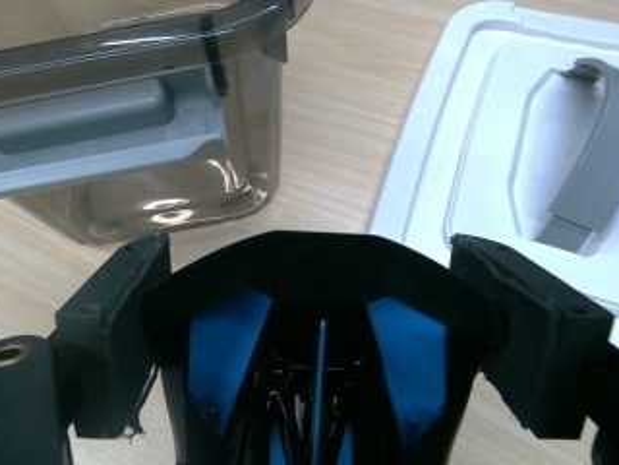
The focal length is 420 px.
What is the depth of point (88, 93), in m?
0.13
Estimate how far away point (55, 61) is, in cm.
11.4
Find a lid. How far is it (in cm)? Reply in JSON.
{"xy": [505, 121], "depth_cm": 24.9}
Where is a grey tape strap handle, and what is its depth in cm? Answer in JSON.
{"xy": [604, 175], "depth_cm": 18.7}
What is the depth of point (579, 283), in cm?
19.9
